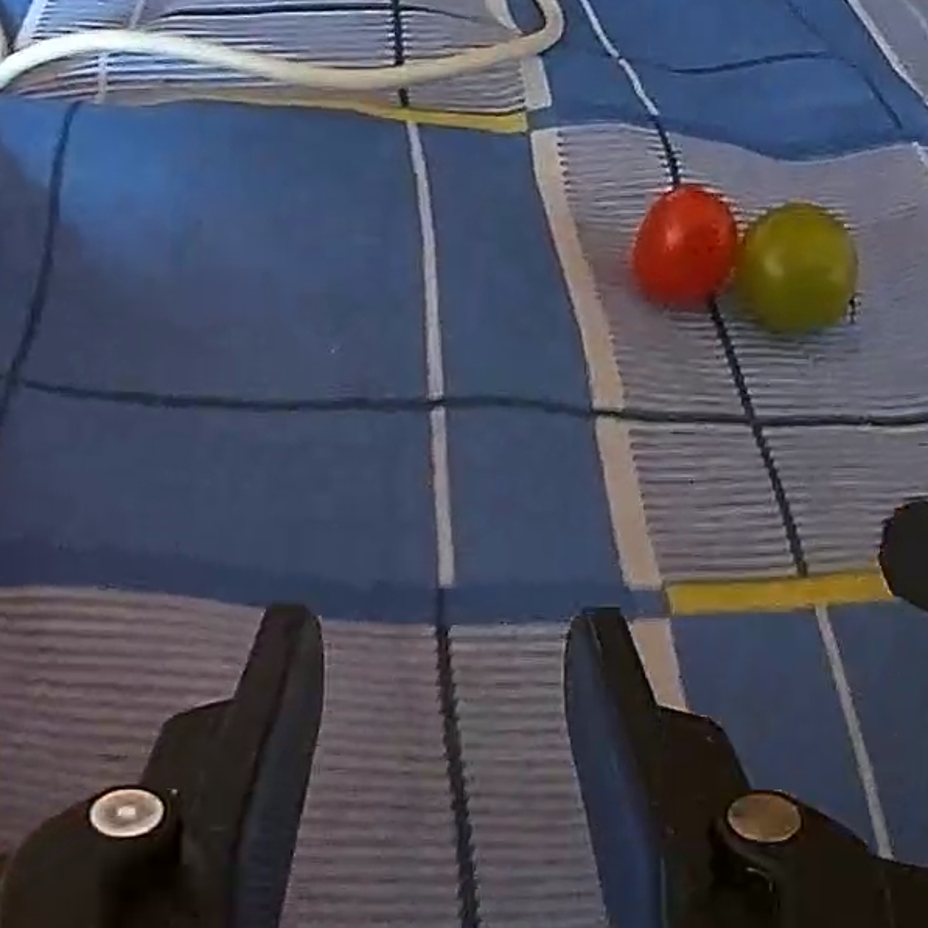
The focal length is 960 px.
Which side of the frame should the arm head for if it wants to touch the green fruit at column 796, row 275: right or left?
right
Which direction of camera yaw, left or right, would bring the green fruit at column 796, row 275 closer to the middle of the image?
right
